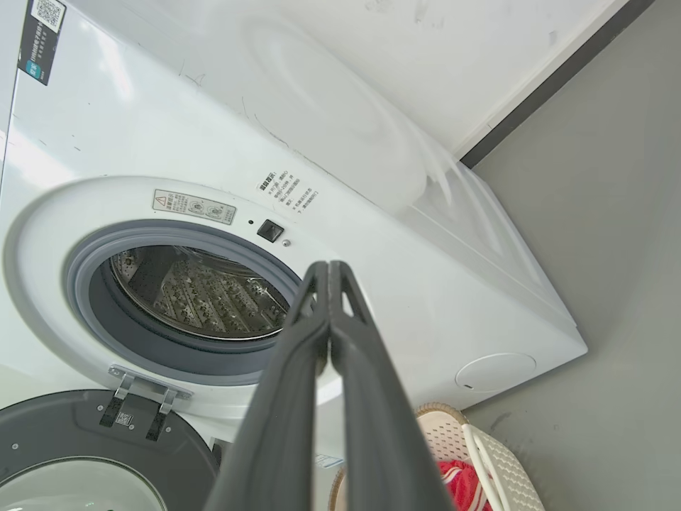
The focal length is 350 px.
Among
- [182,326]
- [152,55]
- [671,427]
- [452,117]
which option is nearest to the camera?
[152,55]

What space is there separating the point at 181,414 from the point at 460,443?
0.474 m

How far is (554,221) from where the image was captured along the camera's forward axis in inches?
26.37

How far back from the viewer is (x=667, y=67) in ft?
2.010

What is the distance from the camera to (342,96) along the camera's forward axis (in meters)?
0.516

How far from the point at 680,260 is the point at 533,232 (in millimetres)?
244

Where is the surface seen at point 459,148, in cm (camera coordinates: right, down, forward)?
(30.7, -27.9, 92.2)

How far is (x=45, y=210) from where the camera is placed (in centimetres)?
34.4

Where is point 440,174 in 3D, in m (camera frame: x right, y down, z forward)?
(0.170, -0.140, 0.607)

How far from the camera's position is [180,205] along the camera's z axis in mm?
346

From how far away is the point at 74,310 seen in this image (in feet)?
1.508

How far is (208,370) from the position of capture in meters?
0.582

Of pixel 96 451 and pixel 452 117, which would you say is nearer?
pixel 96 451

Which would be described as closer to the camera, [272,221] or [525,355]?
[272,221]

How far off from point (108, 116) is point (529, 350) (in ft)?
1.798

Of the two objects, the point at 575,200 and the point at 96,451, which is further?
the point at 575,200

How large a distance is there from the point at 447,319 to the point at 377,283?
11.1 cm

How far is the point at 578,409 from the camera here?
1.622 feet

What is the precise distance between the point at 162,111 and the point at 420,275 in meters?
0.287

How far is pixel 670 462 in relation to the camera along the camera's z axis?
39.1 centimetres

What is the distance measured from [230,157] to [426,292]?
253 mm

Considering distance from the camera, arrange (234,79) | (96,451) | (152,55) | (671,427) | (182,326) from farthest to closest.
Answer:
(182,326), (96,451), (671,427), (234,79), (152,55)

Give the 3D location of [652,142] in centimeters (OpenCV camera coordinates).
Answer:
(51.2, -18.6, 57.9)
